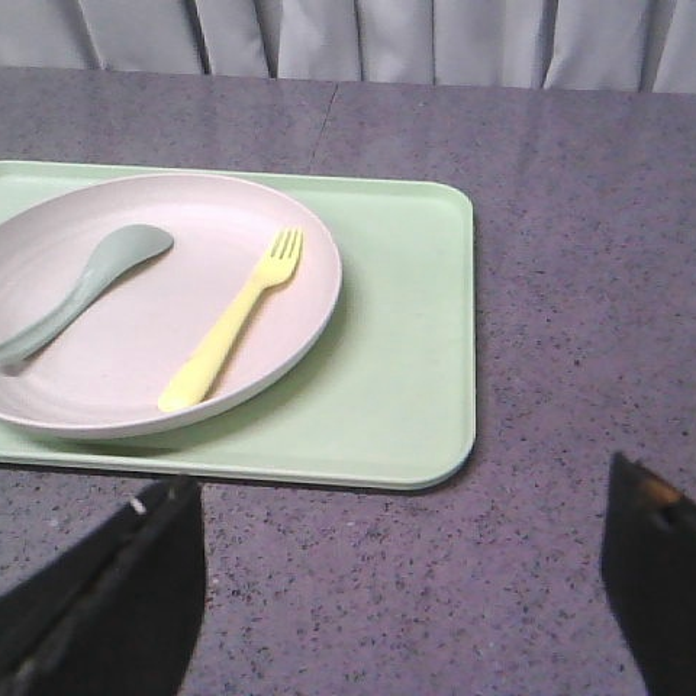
* **sideways offset of the spoon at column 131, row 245 from fingertips:** 6.5 inches left
* **end effector tip to the fork distance:** 11.3 inches
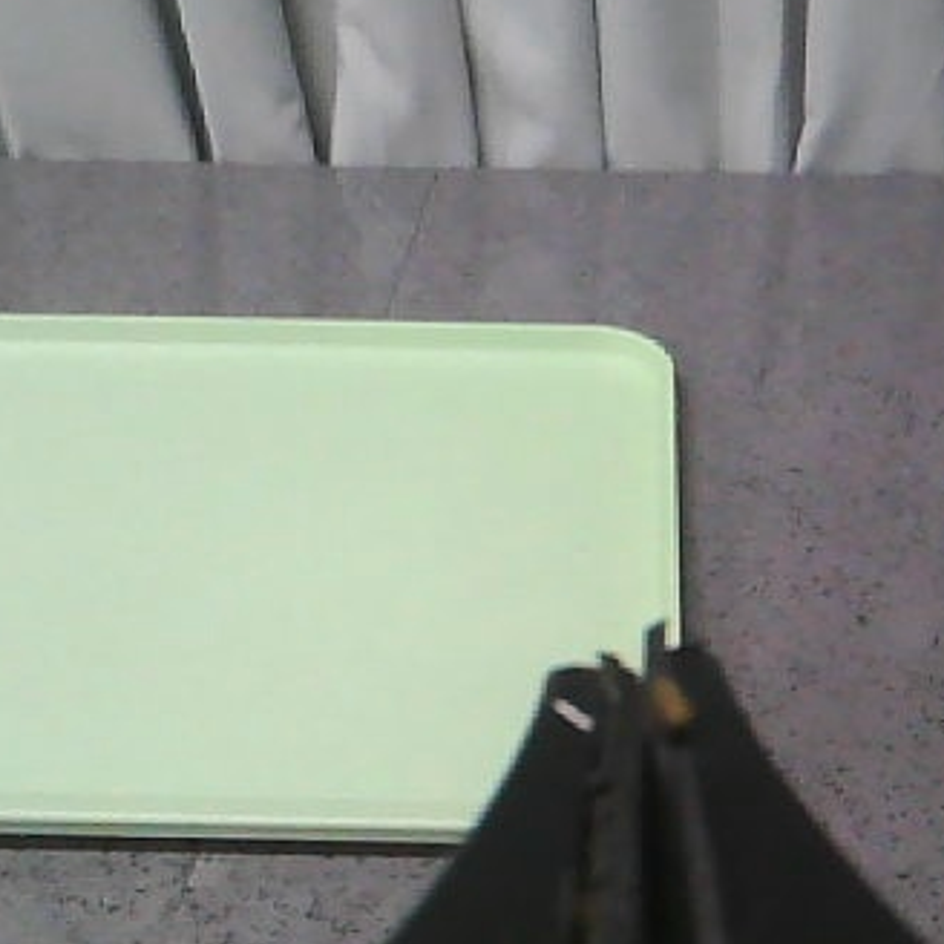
* **sideways offset of the tray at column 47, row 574 from fingertips:** 7.6 inches left
